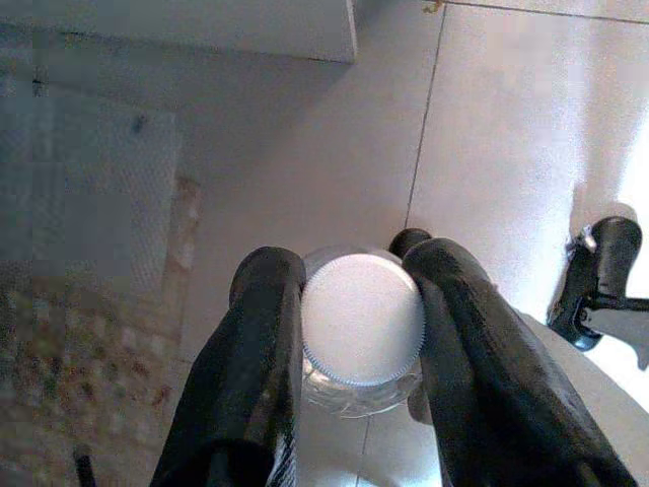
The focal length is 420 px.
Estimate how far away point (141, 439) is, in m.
0.732
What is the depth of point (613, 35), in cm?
53.2
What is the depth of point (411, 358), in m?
0.088
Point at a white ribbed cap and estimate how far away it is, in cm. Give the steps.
Pixel: (361, 301)
Edges: (363, 254), (363, 385)
Size in pixels = 385 - 254 = 131 px
Real size ~ 2.9 cm
Depth = focal length * real size / size in pixels = 420 * 2.9 / 131 = 9.3 cm
